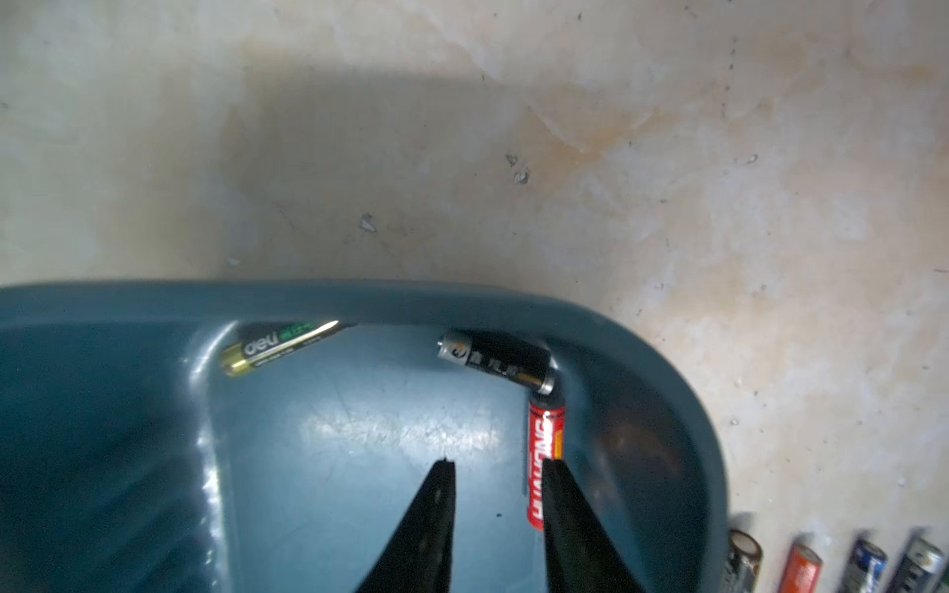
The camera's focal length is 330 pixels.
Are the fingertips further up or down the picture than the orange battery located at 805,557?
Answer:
up
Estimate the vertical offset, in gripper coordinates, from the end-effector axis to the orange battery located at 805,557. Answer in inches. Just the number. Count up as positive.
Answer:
-3.4
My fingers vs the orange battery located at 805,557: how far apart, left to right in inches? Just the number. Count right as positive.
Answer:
5.8
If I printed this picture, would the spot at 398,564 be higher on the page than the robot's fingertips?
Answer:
no
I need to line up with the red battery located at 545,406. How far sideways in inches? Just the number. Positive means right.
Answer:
0.7
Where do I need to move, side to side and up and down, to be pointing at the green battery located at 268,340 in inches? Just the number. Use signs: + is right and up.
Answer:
-2.9, 1.1
